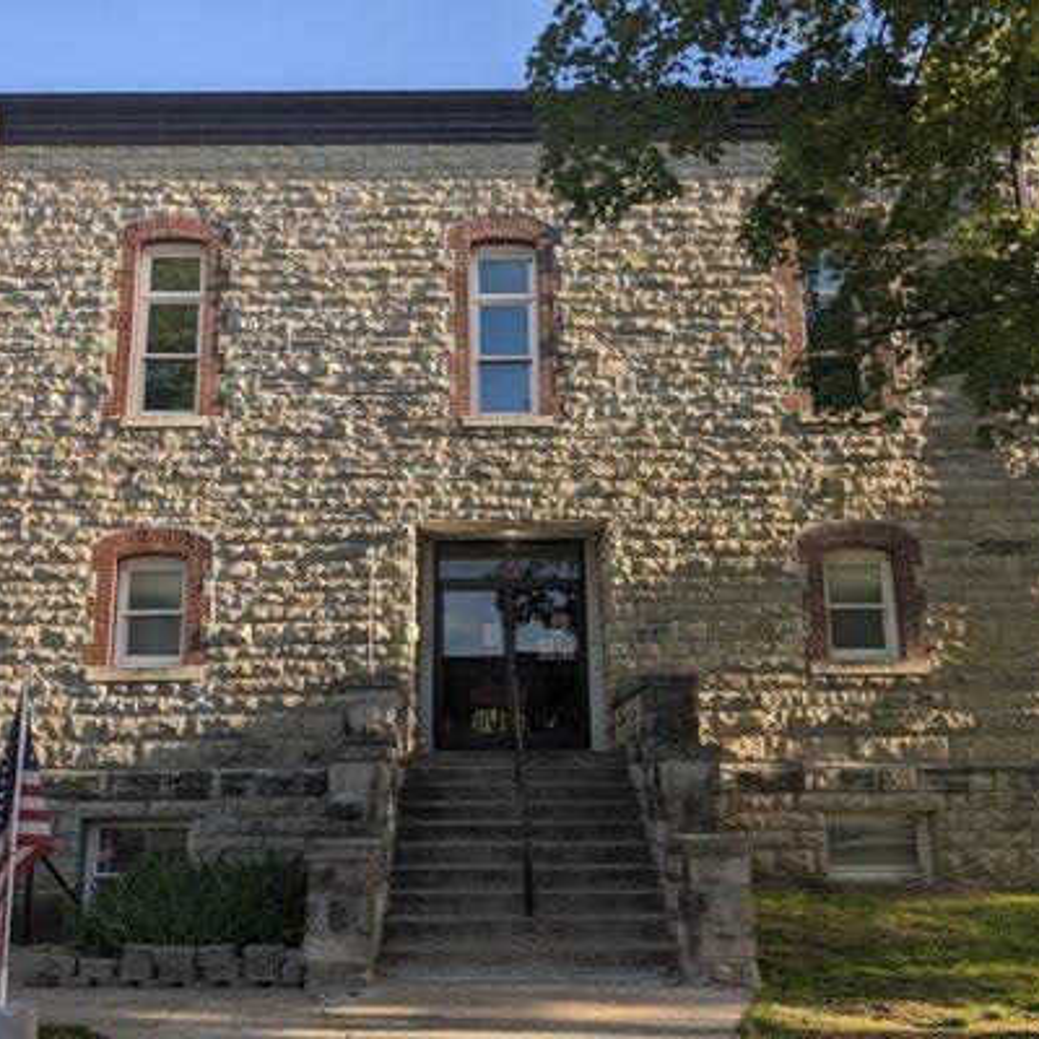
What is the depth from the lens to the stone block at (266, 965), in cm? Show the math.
Opposite edges: (242, 961), (285, 961)
Real size across the view ≈ 33.1 cm
Size in pixels = 285 - 242 = 43 px
Focal length ≈ 1210 px
Depth = focal length * real size / size in pixels = 1210 * 33.1 / 43 = 931.4 cm
